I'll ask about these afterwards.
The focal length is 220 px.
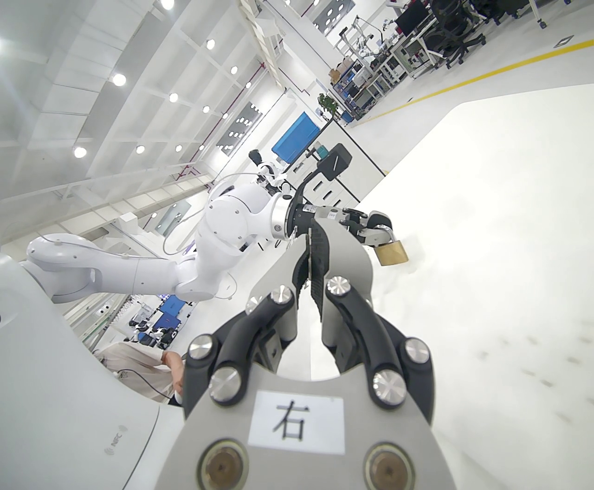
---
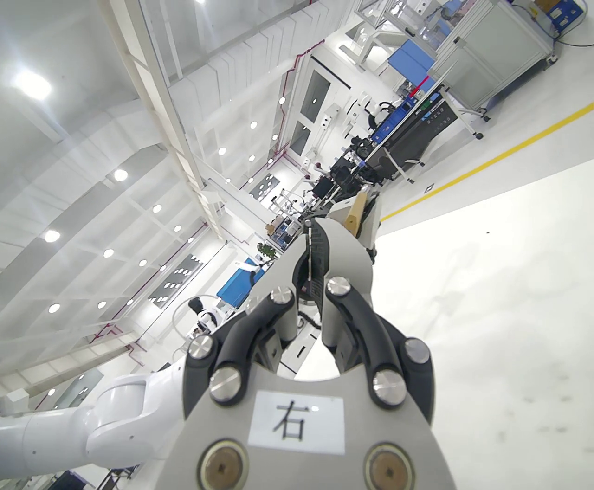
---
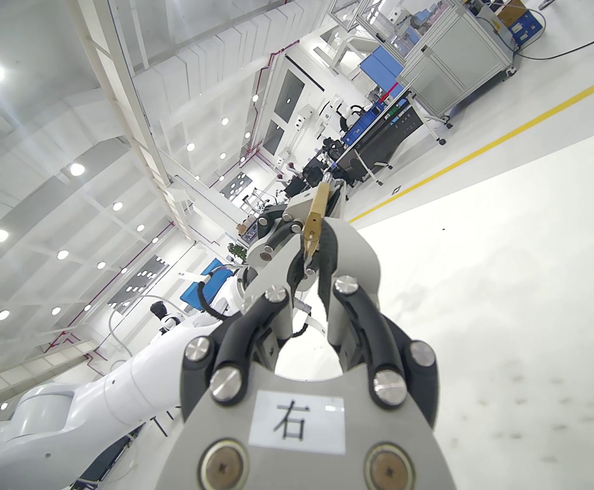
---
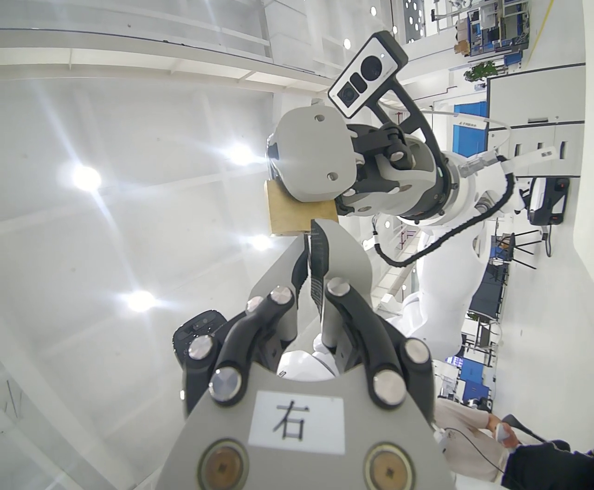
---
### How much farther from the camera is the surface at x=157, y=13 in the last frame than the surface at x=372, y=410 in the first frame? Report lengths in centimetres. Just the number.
212.8

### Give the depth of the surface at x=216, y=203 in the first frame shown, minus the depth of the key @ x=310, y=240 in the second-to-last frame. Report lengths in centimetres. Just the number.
19.8

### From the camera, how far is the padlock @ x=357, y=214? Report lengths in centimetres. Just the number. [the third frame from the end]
17.3

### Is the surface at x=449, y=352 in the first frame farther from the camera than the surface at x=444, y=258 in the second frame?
Nope.

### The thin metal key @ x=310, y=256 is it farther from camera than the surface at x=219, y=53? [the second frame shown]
Nope.

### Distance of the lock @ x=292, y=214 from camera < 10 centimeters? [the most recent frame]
Nope.

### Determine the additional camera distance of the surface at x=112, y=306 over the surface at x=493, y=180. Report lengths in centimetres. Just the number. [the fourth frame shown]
199.1

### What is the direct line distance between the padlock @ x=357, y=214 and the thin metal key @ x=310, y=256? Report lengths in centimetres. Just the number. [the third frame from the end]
7.3

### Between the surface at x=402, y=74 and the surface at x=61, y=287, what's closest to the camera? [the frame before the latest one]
surface at x=402, y=74

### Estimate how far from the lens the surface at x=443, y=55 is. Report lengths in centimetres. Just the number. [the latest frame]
413.4

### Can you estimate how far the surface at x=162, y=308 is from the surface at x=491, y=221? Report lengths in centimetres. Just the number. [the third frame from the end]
657.9

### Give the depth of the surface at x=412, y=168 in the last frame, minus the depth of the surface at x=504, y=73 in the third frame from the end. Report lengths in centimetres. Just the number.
-182.0

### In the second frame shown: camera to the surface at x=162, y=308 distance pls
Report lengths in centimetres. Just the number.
539.2

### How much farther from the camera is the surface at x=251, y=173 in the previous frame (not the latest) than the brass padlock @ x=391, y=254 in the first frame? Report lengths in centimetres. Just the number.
554.4

